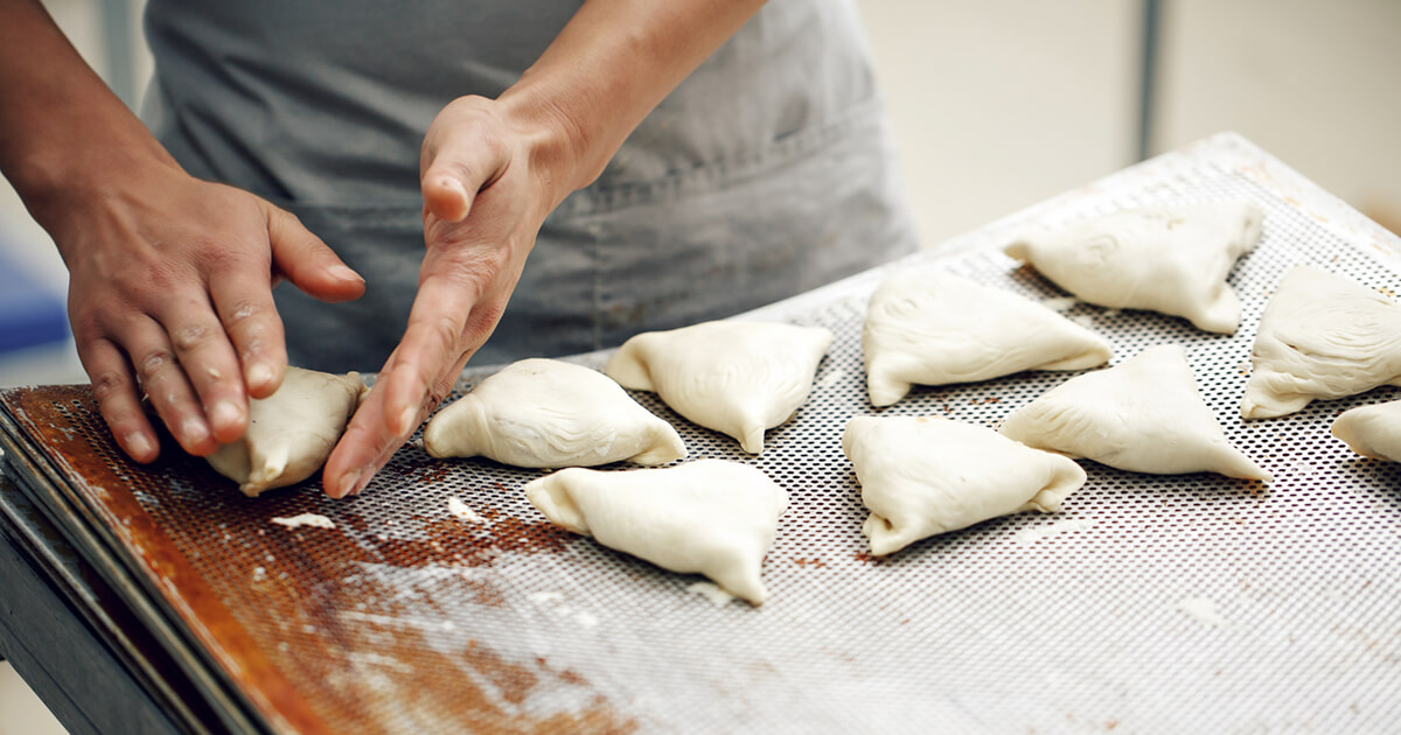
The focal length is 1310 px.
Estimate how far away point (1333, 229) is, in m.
0.77
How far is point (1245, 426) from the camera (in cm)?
64.5
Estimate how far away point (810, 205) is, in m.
0.87
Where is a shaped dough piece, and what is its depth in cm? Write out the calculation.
Location: (1134, 420)
Edge pixels: (1013, 412), (1268, 474)
Span in the image = √((1268 − 1013)² + (474 − 412)²) = 262 px
Actual span ≈ 12.5 cm
Distance from the camera = focal length × actual span ÷ span in the image = 1310 × 12.5 ÷ 262 = 62.5 cm
